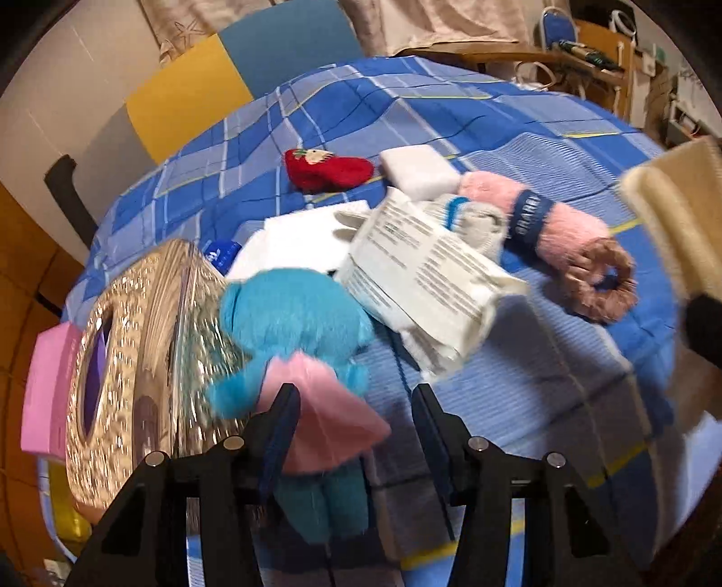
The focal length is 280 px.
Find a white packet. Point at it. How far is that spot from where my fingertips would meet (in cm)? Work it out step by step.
Where the fingertips would meet: at (354, 387), depth: about 13.1 cm
White packet: at (412, 274), depth: about 14.7 cm
Forward = object depth - fingertip depth = 14.7 - 13.1 = 1.6 cm
Right of the fingertips: about 3.1 cm
Down from the fingertips: about -5.7 cm
Distance = sqrt(forward^2 + right^2 + down^2) = sqrt(1.6^2 + 3.1^2 + (-5.7)^2) = 6.7 cm
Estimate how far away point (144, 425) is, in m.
0.08
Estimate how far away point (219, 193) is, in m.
0.44
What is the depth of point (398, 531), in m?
0.12
